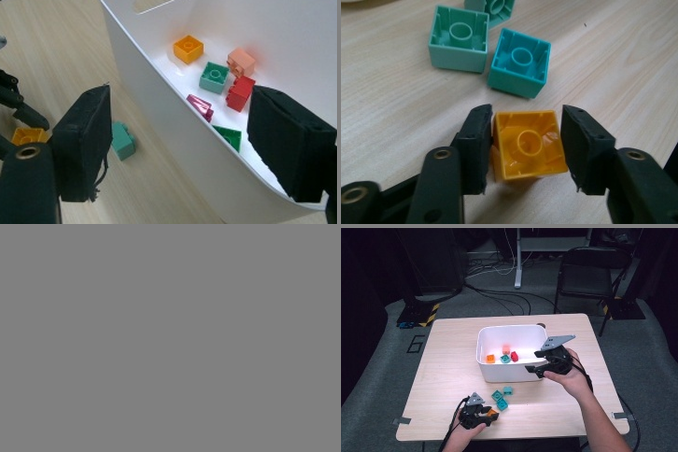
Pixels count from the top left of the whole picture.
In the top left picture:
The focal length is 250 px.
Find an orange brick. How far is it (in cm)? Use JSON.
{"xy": [189, 48], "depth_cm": 35.5}
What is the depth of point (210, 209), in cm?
25.4
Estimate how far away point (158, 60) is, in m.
0.366
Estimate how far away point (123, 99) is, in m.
0.336
